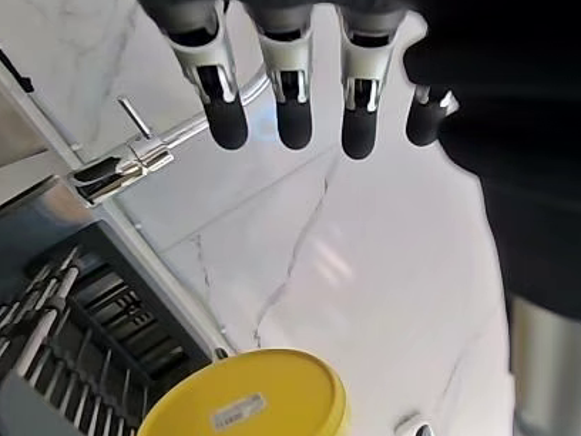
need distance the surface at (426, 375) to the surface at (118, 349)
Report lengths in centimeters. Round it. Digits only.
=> 60
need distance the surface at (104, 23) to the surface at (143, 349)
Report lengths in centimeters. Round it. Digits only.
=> 40
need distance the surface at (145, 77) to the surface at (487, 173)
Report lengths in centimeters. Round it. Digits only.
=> 63
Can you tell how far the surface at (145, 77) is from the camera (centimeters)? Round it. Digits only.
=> 63
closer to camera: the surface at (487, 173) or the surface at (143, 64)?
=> surface at (487, 173)
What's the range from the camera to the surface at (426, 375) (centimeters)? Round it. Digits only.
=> 87
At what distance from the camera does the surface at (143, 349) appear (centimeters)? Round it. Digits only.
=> 54
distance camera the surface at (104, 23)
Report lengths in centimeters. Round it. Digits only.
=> 60
